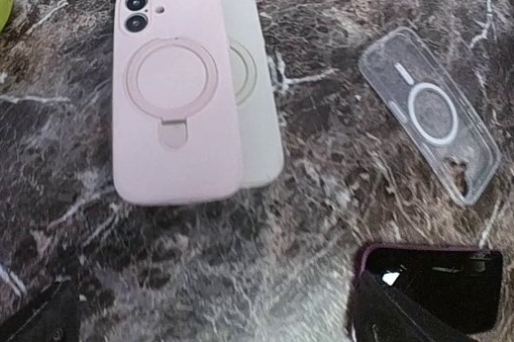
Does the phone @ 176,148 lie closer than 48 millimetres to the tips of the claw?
No.

